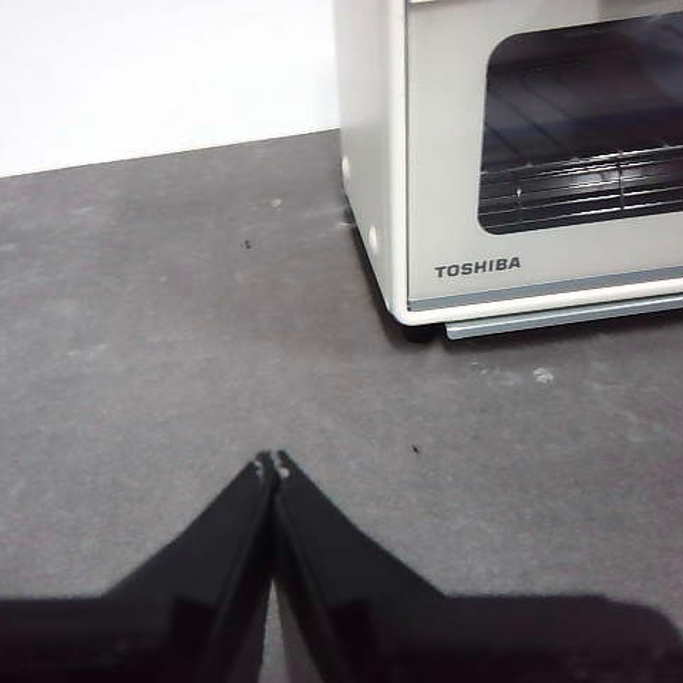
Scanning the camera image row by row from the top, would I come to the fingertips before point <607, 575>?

Yes.

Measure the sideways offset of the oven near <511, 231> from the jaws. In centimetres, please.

11.3 centimetres to the right.

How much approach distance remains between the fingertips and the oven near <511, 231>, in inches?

~7.9 inches.

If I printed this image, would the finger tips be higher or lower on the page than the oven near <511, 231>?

Lower.

